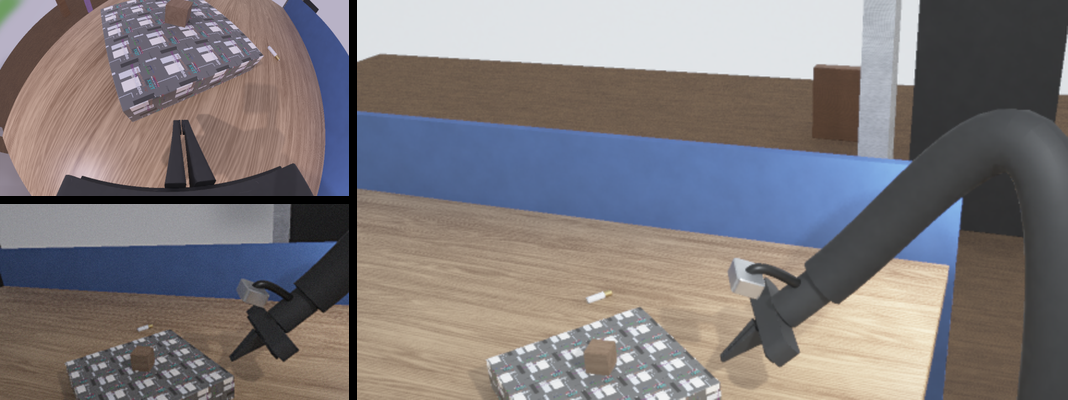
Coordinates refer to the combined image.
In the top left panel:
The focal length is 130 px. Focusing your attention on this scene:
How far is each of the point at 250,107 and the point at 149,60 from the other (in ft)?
0.546

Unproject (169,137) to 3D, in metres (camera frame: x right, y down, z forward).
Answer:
(-0.006, 0.049, 0.154)

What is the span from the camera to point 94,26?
9.04 inches

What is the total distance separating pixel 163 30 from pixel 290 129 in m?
0.290

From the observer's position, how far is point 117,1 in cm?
28.5

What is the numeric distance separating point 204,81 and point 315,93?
41.9cm

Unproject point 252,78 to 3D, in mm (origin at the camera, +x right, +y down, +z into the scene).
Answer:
(145, -36, 207)

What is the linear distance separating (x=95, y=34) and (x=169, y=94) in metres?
0.230

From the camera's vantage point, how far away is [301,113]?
0.190 meters

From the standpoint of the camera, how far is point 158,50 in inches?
5.88

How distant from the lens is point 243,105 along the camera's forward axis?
0.182 m

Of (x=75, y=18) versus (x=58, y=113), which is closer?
(x=58, y=113)

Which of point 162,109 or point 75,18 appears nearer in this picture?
point 162,109

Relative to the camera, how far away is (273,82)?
0.693 feet

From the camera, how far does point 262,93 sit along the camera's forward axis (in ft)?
0.641

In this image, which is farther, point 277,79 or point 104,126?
point 277,79

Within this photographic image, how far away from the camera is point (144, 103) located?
12.4cm
